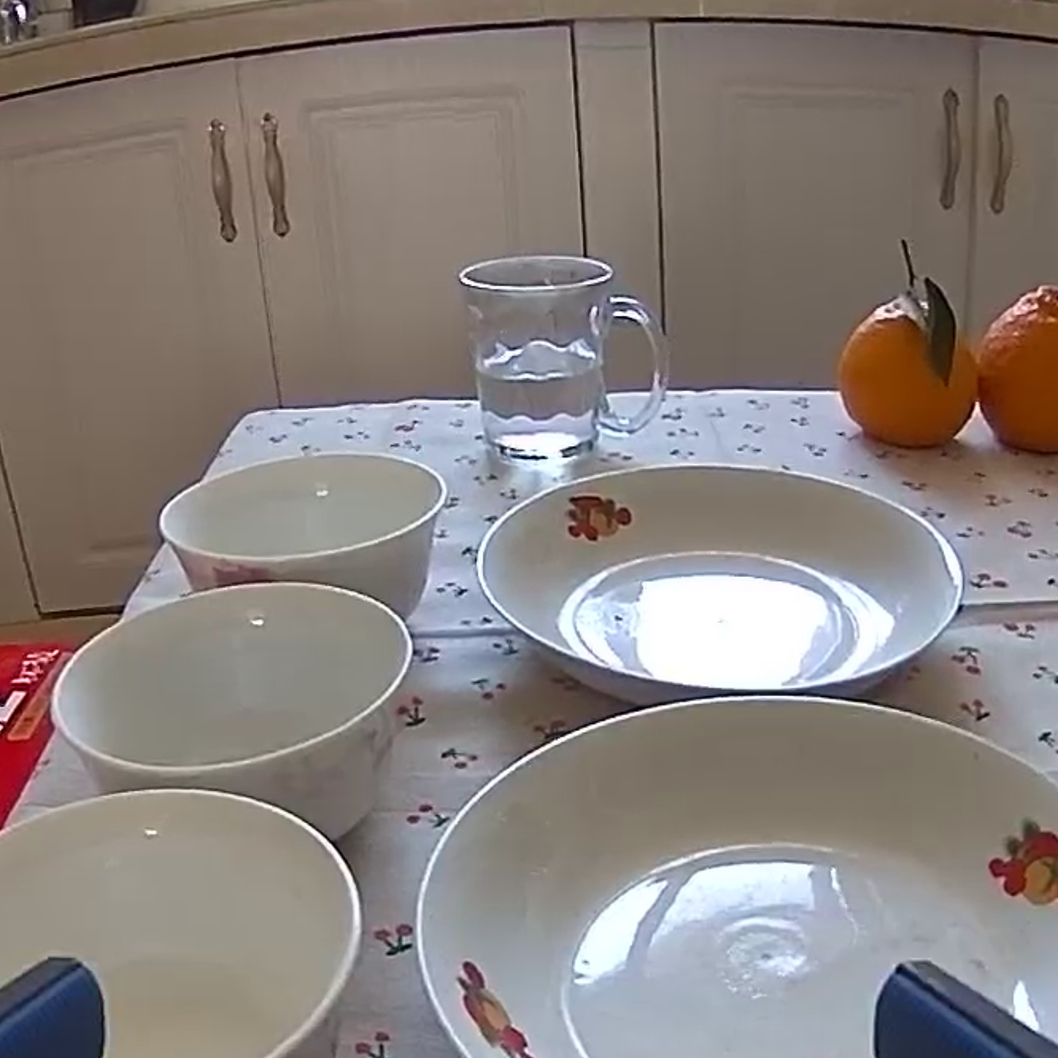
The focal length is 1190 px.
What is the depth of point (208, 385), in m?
1.37
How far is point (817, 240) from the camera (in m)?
1.28
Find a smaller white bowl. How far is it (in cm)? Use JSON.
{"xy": [350, 494], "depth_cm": 48.9}
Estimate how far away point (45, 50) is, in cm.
111.6
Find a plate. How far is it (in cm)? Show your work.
Position in the image: (677, 580)
Opposite edges: (484, 592), (959, 570)
Size in pixels = sqrt((959 - 484)^2 + (592 - 570)^2) = 476 px
Physical size ≈ 18.0 cm
Distance from the camera = focal length * physical size / size in pixels = 1190 * 18.0 / 476 = 45.0 cm
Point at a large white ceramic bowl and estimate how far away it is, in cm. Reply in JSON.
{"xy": [668, 917], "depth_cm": 31.2}
